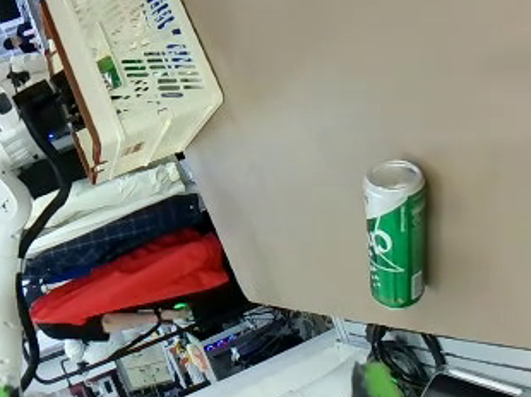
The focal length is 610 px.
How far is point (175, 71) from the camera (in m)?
0.898
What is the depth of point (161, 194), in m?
2.268
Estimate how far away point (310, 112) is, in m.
0.660
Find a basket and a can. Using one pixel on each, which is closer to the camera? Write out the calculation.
Basket: pixel (127, 50), depth: about 88.1 cm
Can: pixel (394, 187), depth: about 48.7 cm
Comparison: 48.7 < 88.1
Closer: can
